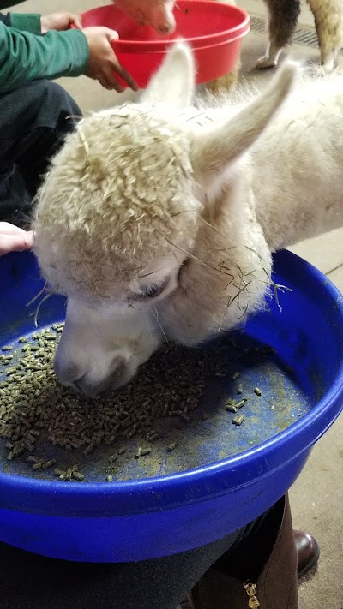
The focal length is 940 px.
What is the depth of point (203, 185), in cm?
144.6
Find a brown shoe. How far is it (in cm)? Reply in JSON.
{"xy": [305, 552], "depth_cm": 182.5}
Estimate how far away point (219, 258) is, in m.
1.512
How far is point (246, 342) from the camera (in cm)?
184.9
